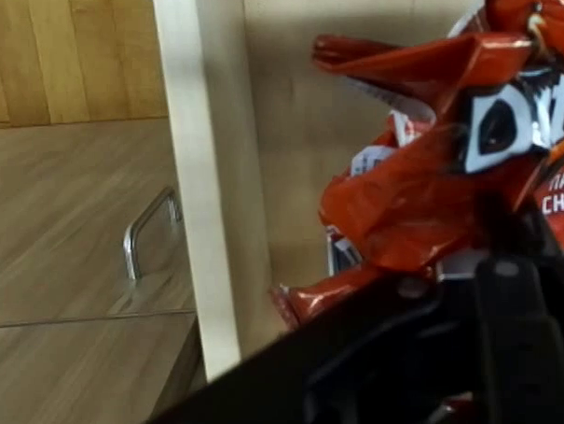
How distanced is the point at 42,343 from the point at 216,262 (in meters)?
0.171

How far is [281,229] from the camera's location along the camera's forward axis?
32.2 cm

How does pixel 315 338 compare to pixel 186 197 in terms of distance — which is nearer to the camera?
pixel 315 338

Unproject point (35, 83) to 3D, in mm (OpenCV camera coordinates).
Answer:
(-338, -181, 1005)

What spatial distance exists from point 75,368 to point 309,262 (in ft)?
0.402

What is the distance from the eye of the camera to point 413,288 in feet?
0.394

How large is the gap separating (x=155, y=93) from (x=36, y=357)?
2.210ft

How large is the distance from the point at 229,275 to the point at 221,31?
8.7 cm

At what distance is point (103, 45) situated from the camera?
38.47 inches

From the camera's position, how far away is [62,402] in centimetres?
32.1

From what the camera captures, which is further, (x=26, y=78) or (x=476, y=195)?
(x=26, y=78)

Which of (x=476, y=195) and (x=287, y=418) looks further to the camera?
(x=476, y=195)

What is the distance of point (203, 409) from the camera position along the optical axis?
0.097m

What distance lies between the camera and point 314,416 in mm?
99

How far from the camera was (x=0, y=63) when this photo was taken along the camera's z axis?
100.3 centimetres

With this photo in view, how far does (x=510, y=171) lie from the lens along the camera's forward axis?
14.3cm

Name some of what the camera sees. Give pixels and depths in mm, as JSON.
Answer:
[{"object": "side wall", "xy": [196, 99], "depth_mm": 224}]

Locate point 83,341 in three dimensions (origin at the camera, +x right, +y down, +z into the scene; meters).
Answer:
(-0.099, 0.065, 0.371)
